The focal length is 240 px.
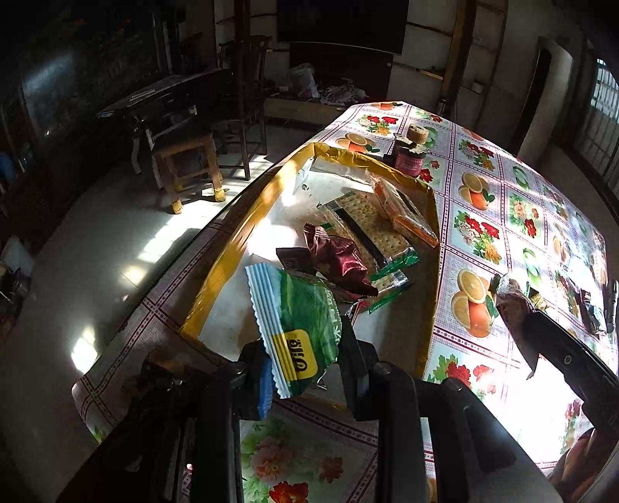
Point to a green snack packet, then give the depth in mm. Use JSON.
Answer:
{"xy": [298, 325], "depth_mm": 88}

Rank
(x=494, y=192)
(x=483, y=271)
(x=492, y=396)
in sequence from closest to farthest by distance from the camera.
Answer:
(x=492, y=396)
(x=483, y=271)
(x=494, y=192)

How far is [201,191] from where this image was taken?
149.5cm

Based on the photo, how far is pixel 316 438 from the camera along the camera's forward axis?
0.152 m

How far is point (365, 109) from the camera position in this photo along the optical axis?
512 millimetres

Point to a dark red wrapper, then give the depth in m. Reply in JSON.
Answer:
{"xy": [336, 259], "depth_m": 0.177}

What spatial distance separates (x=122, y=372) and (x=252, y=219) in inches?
8.14

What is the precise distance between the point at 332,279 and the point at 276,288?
0.100m

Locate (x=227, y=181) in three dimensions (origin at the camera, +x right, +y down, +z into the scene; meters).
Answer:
(-0.576, -0.559, 1.546)

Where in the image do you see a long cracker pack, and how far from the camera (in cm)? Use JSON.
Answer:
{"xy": [368, 228], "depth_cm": 22.8}

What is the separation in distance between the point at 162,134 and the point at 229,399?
1847 millimetres

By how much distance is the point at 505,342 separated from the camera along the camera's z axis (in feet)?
0.645

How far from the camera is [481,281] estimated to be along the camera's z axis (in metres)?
0.248

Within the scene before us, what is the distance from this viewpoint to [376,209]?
9.52 inches

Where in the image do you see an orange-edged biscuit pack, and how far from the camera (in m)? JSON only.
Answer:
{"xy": [402, 209], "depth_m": 0.221}

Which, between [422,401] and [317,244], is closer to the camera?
[422,401]

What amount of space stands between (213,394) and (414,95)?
8.278 feet

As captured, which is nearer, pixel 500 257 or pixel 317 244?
pixel 317 244

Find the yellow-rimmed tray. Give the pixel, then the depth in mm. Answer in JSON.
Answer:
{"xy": [231, 247], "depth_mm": 204}

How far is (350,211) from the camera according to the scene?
241mm

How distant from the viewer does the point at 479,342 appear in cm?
20.0

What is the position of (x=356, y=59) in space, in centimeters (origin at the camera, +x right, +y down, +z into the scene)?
(46.4, -194.5, 164.8)
